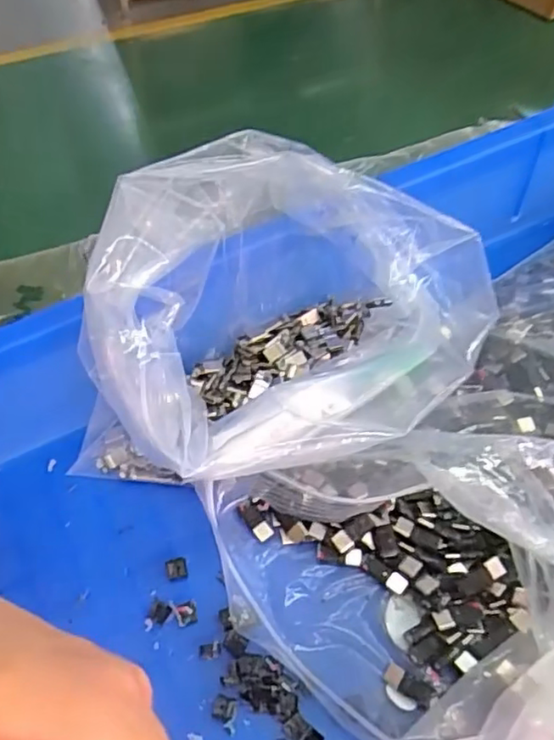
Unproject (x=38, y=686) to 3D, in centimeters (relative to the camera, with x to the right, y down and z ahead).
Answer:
(-5.1, 6.7, 13.0)

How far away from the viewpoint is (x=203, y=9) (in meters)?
2.232

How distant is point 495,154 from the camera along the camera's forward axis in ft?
1.116

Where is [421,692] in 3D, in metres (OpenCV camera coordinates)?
(0.056, 0.127, 0.249)

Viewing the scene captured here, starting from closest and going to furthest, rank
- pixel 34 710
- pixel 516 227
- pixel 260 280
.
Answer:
pixel 34 710
pixel 260 280
pixel 516 227

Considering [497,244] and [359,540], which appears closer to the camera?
[359,540]

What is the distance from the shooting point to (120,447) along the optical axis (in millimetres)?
310

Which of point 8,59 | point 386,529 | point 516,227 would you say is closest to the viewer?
point 386,529

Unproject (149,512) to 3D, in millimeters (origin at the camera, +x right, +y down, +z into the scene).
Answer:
(-62, 69, 298)

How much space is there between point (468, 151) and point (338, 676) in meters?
0.264

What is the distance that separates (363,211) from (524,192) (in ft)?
0.553

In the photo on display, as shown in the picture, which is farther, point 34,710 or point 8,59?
point 8,59

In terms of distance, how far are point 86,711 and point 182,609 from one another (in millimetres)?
141

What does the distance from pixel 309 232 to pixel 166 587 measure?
179mm

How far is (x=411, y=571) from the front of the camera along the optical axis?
0.273 metres

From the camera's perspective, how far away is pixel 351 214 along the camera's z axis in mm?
270

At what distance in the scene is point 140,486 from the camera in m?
0.304

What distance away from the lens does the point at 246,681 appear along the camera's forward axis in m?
0.254

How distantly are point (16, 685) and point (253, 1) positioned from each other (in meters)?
2.516

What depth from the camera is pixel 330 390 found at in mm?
262

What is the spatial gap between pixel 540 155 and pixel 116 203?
0.256 m

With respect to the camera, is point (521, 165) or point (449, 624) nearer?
point (449, 624)

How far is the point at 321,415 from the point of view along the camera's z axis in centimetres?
25.6
